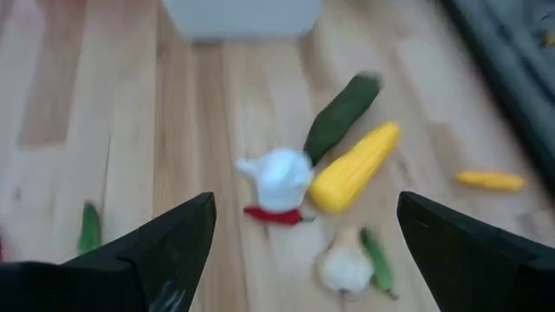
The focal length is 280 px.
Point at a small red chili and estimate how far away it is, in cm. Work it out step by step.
Position in the image: (273, 215)
Opposite edges: (244, 212), (314, 218)
Apparent span = sqrt((314 - 244)^2 + (218 - 212)^2) = 70 px
Physical span ≈ 6.6 cm
Depth = focal length * physical span / apparent span = 280 * 6.6 / 70 = 26.4 cm
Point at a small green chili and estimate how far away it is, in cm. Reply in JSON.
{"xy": [375, 258], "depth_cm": 24.5}
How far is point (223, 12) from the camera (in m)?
0.320
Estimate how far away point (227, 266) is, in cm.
24.5
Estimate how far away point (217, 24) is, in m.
0.335
